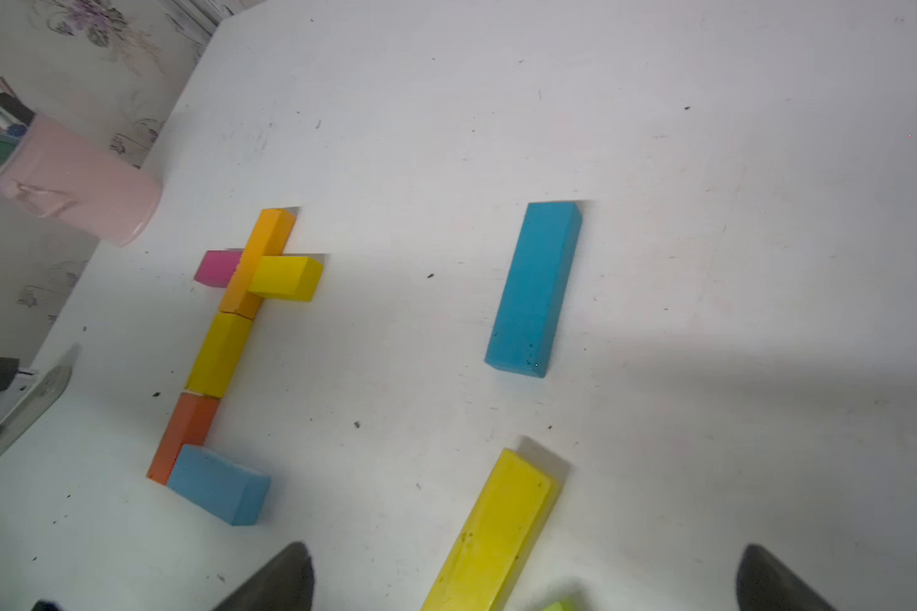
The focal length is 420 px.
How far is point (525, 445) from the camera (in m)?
0.209
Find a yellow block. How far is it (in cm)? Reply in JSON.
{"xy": [505, 521], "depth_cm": 18.7}
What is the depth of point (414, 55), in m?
0.383
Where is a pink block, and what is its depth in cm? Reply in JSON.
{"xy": [219, 261], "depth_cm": 38.2}
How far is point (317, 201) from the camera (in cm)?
36.5
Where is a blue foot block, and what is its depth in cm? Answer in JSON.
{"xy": [526, 319], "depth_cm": 21.6}
